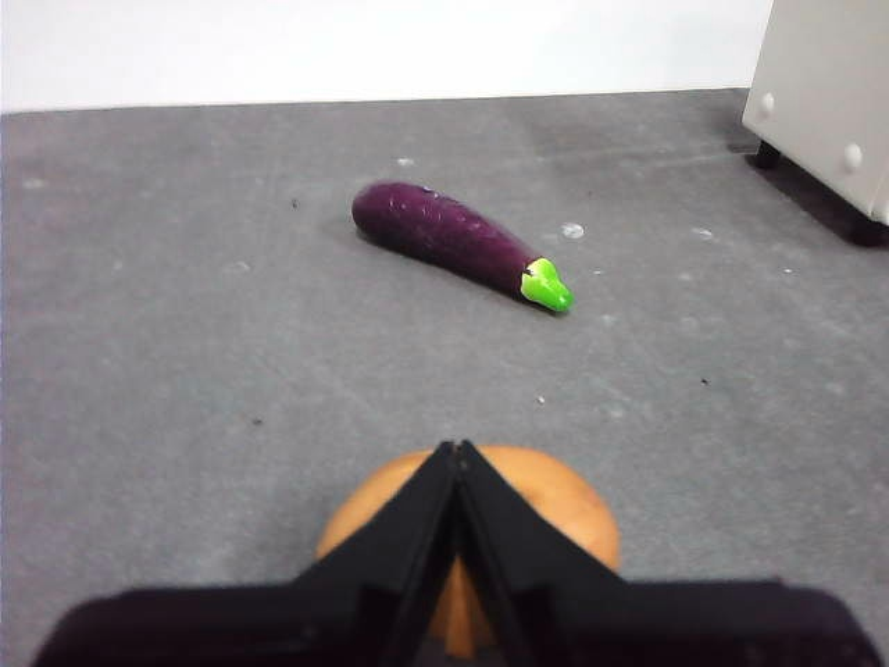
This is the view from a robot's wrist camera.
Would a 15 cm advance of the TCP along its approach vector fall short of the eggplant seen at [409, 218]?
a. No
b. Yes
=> b
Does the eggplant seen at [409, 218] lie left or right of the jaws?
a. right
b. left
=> b
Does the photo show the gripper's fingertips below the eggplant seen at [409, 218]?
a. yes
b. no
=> a
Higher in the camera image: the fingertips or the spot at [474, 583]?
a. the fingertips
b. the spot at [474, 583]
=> a
